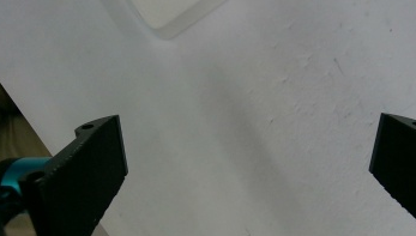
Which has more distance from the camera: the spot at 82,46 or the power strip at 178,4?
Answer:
The spot at 82,46
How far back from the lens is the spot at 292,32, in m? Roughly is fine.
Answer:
Approx. 0.20 m
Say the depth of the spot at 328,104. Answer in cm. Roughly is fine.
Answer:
Approx. 20 cm
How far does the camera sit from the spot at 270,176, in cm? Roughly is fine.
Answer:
Approx. 21 cm
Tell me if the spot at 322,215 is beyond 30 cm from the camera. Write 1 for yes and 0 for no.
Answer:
0
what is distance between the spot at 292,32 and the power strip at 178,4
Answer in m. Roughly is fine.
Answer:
Approx. 0.09 m
